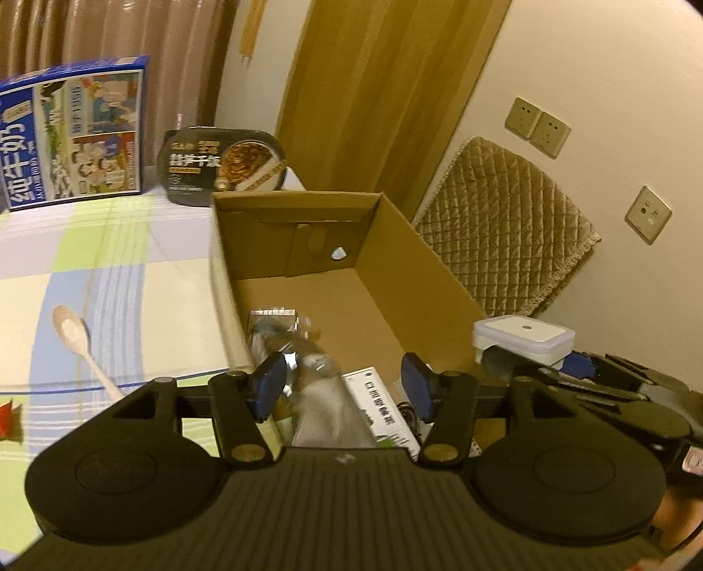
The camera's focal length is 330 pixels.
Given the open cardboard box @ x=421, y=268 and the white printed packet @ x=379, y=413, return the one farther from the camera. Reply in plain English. The farther one is the open cardboard box.
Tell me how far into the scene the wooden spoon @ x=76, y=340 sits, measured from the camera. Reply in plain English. Roughly 260 mm from the viewpoint.
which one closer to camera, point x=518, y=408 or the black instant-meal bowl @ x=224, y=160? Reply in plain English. It looks like point x=518, y=408 is nearer.
